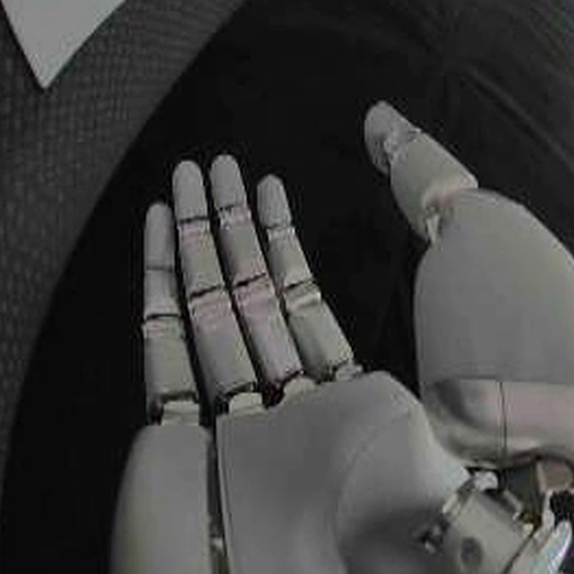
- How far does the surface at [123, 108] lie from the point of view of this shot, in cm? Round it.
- Its depth is about 21 cm.
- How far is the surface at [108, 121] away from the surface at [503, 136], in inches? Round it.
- Somewhere around 38 in.
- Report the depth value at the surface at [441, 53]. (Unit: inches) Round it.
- 28 in, roughly.
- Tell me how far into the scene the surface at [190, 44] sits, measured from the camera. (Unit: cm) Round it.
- 24 cm from the camera.
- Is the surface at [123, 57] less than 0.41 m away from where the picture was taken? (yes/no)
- Yes
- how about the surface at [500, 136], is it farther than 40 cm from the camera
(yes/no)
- Yes
